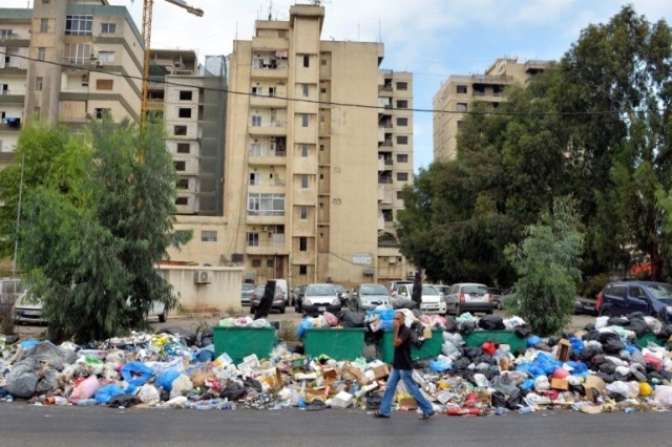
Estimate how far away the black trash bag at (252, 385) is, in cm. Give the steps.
Edge pixels: (243, 380), (262, 389)
Real span ≈ 36.6 cm
Span in the image = √((262 − 243)² + (389 − 380)²) = 21 px
Focal length ≈ 710 px
Distance = focal length × real span ÷ span in the image = 710 × 36.6 ÷ 21 = 1237.4 cm
